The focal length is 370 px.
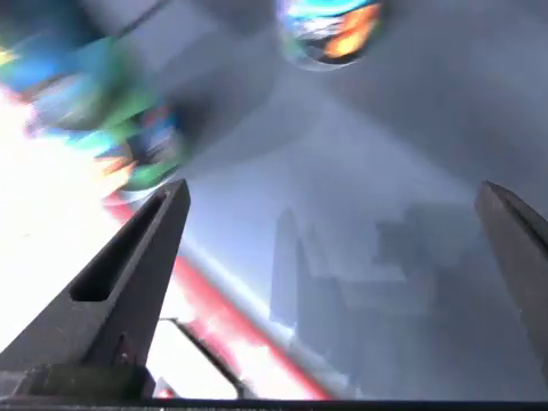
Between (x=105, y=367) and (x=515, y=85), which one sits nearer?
(x=105, y=367)

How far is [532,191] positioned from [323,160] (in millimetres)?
126

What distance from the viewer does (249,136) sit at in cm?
24.3

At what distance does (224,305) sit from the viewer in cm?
20.7

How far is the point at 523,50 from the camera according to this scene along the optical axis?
250 millimetres

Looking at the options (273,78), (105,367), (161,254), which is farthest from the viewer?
(273,78)

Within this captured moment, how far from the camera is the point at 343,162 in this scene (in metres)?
0.23

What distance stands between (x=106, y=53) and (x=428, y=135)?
18.2 cm

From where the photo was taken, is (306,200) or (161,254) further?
(306,200)

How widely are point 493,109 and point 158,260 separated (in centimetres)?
23.2

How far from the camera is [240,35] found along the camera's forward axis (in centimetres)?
27.4

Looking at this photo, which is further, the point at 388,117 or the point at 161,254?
the point at 388,117

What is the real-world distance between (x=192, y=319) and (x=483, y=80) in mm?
239

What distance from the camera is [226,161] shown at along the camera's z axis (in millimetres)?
238

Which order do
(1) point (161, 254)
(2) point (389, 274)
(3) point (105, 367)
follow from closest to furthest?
(3) point (105, 367)
(1) point (161, 254)
(2) point (389, 274)

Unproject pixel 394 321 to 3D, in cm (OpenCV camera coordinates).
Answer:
(6.4, 6.2, 19.5)

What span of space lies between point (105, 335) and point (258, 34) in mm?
248

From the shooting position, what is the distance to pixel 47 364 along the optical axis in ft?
0.22

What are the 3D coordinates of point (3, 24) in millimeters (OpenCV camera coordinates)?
(-81, -54, 120)

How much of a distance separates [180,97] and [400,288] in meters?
0.19

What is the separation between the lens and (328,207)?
0.22 m

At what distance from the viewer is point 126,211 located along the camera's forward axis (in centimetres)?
24.0

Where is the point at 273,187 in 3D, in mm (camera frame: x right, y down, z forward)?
(0, -10, 228)
